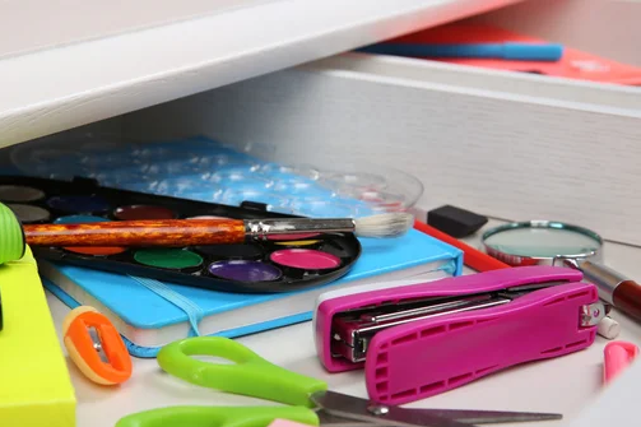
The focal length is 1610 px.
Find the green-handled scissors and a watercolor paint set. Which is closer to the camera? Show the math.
Green-handled scissors: pixel (291, 394), depth ≈ 56.9 cm
Watercolor paint set: pixel (168, 260), depth ≈ 65.8 cm
Comparison: 56.9 < 65.8
Closer to the camera: green-handled scissors
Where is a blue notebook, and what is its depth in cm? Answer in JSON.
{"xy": [233, 310], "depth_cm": 62.7}
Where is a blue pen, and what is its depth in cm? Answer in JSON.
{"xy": [470, 50], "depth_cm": 94.3}
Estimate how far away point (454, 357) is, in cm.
58.6
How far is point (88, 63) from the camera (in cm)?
65.7
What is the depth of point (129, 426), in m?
0.546
